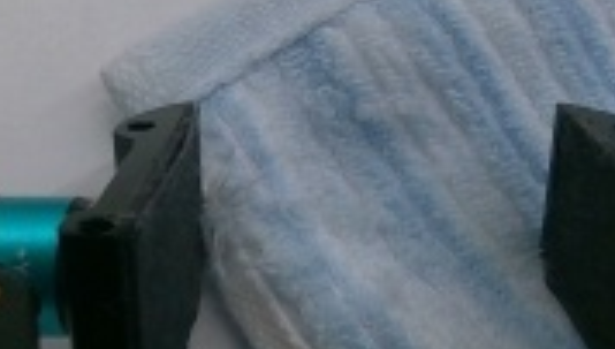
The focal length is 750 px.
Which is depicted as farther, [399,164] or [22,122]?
[22,122]

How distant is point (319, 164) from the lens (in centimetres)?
9.7

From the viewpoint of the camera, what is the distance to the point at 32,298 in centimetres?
6.7

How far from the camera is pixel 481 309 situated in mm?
90

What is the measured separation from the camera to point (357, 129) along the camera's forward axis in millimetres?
99

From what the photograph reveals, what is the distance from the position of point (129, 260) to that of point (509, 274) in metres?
0.047

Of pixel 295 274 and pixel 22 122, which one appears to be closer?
pixel 295 274

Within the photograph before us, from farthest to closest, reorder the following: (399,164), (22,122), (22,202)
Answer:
(22,122) → (399,164) → (22,202)

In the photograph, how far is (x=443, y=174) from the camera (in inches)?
3.82

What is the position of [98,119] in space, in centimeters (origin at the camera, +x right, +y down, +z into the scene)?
(-3.2, -0.9, 11.4)

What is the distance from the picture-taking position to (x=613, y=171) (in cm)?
8.1

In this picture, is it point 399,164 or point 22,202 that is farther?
point 399,164

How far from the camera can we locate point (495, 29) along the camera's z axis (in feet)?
0.337

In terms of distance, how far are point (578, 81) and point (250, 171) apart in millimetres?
47

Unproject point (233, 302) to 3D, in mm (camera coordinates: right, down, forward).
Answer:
(-9, 15, 90)

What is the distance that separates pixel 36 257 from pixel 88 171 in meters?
0.042

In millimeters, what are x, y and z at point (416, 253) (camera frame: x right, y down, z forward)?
(13, 10, 93)

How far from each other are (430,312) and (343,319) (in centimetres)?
1.0

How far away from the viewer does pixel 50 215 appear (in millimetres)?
75

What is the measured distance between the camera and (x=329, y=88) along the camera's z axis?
0.100 meters

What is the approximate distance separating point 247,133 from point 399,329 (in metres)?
0.031

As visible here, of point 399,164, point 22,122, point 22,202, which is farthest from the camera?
point 22,122

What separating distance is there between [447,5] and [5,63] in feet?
0.237
